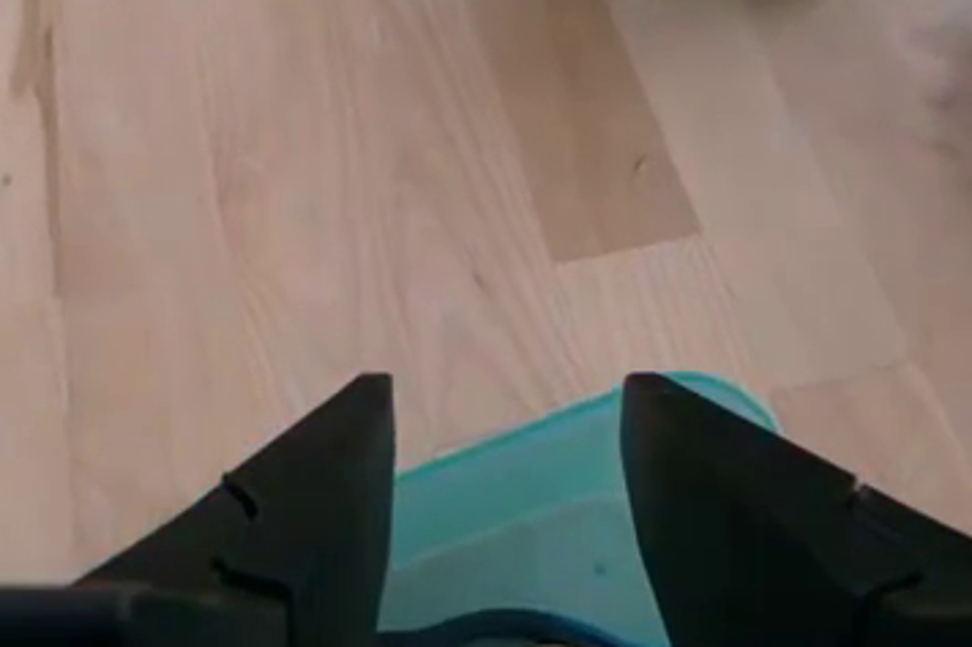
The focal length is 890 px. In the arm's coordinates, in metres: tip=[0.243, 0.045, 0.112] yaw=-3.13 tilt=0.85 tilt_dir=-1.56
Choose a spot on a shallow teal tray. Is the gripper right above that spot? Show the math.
Shallow teal tray: at (509, 511)
Spot straight below the gripper: (462, 567)
Gap right in the image ≈ 0.012 m
Gap up in the image ≈ 0.014 m
Image right, in the arm's axes = (cos(yaw), sin(yaw)) = (cos(-3.13), sin(-3.13)) = (-1.000, -0.012)
Image up, in the arm's axes = (-sin(yaw), cos(yaw)) = (0.012, -1.000)
Move = gap right × image right + gap up × image up = 0.012 × (-1.000, -0.012) + 0.014 × (0.012, -1.000) = (-0.012, -0.014) m
Goal = tip + move = (0.243, 0.045) + (-0.012, -0.014) = (0.231, 0.031) m
Length of the move = √((-0.012)² + (-0.014)²) = 0.018 m
Lined up (within 0.02 m)? 0.018 < 0.02, so yes
